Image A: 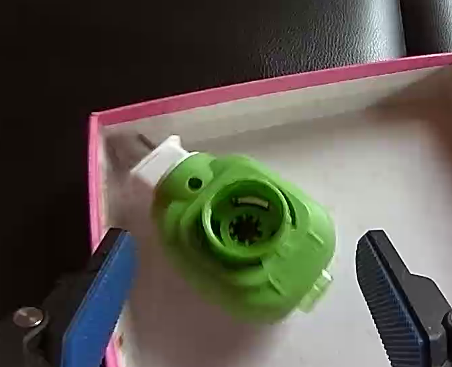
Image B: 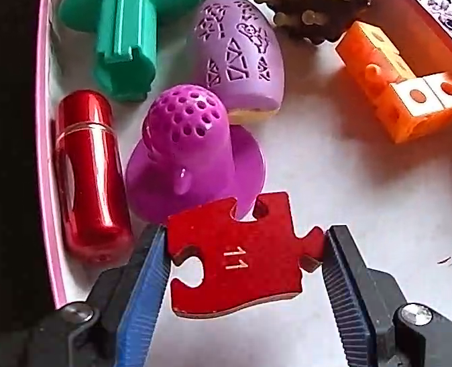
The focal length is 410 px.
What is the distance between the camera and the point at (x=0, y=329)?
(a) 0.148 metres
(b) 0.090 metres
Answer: a
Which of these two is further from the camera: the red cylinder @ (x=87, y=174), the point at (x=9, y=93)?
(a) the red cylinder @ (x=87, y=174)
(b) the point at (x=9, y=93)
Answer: b
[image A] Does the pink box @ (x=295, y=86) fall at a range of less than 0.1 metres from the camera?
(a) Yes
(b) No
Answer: b
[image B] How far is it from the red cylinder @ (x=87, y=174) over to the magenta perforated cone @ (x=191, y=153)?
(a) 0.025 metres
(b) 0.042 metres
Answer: b
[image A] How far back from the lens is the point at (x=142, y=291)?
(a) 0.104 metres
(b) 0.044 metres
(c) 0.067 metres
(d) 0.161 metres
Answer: d
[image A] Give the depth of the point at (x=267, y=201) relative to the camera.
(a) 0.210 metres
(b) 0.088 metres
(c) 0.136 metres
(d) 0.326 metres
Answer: c
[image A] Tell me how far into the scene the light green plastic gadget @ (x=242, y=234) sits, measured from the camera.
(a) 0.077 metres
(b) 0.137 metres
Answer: b
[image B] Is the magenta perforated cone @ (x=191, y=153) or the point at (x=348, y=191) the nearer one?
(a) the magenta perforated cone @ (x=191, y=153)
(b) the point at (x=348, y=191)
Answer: a
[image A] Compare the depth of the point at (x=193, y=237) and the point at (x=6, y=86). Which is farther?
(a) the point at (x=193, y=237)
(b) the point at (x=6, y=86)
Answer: b
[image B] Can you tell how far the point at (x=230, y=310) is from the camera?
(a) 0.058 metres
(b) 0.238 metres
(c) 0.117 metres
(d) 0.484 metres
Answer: c
